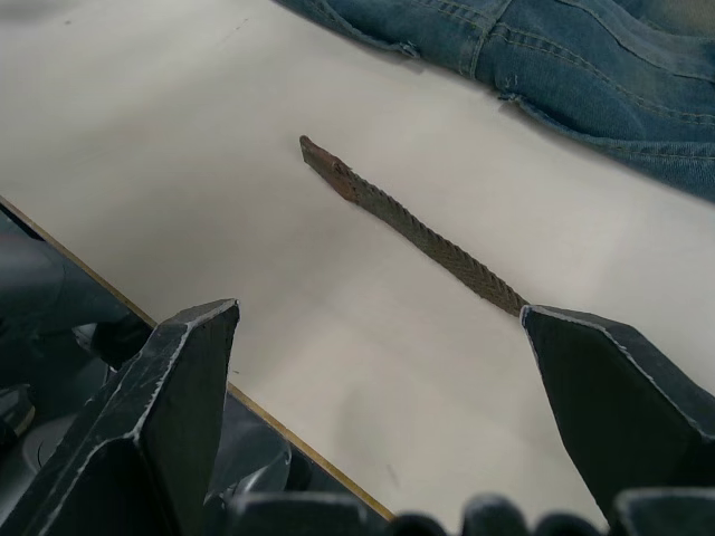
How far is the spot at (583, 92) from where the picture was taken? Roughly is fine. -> 25 cm.
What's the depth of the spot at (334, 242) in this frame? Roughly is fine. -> 21 cm.
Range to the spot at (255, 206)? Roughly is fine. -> 22 cm.
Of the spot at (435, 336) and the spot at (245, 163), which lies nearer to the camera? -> The spot at (435, 336).
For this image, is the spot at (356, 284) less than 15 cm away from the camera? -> Nope.
